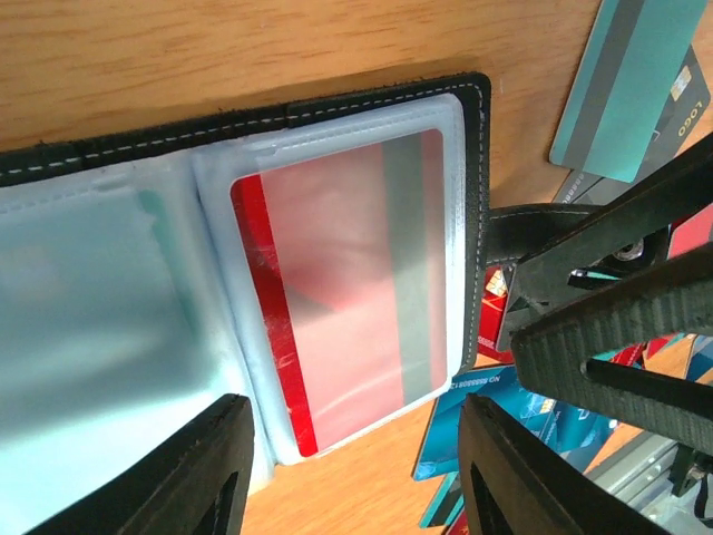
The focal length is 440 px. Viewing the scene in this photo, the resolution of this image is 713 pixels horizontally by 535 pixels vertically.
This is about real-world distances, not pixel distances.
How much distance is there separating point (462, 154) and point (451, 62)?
0.95 inches

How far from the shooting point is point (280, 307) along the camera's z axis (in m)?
0.107

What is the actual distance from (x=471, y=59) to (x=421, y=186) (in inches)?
1.50

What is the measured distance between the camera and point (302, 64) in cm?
9.8

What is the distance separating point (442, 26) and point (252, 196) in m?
0.066

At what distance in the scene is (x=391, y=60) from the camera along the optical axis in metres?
0.107

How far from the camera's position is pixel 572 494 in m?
0.056

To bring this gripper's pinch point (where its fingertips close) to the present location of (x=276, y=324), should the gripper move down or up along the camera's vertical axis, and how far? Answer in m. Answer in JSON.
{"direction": "up", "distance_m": 0.019}

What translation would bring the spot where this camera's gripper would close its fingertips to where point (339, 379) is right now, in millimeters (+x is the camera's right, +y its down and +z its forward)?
(-5, 0, 31)

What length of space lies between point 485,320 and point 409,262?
0.057m

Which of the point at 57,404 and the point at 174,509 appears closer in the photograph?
the point at 174,509

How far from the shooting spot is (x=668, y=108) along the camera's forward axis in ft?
0.552

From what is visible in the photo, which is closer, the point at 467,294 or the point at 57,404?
the point at 57,404

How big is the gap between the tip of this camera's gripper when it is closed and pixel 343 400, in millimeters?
36

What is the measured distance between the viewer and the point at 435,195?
0.393 ft

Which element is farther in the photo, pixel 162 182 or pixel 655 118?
pixel 655 118

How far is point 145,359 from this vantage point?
0.321ft

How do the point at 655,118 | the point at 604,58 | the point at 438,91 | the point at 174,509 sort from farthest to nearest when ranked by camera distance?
the point at 655,118 > the point at 604,58 > the point at 438,91 > the point at 174,509

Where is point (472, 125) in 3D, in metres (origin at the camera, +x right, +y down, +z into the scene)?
(0.033, -0.038, 0.119)

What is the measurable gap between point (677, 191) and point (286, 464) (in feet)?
0.429

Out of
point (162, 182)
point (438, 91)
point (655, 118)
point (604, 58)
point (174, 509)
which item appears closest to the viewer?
point (174, 509)

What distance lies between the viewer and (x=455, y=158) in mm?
118

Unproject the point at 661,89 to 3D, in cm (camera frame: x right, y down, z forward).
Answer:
(11.5, -6.5, 16.1)

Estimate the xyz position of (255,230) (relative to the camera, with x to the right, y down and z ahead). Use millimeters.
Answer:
(-22, -8, 97)

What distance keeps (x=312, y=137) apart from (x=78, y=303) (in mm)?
60

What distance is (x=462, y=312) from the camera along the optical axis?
5.72 inches

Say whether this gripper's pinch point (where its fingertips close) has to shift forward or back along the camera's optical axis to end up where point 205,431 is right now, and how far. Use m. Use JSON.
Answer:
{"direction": "back", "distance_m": 0.020}
